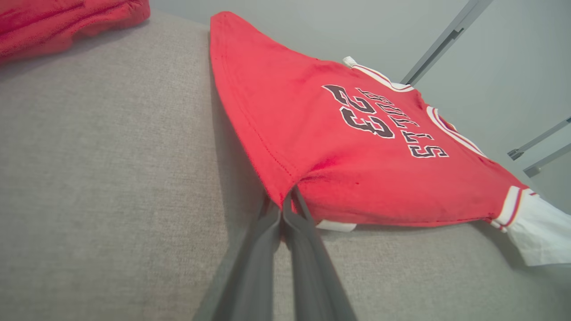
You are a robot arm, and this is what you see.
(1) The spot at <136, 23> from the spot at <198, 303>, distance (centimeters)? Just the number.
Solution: 26.2
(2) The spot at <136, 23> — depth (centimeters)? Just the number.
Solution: 22.2
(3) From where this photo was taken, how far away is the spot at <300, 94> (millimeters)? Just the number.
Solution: 224
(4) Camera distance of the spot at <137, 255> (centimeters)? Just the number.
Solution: 10.9
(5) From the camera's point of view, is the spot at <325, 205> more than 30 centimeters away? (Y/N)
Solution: N
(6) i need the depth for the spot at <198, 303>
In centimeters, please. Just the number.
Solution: 10.8
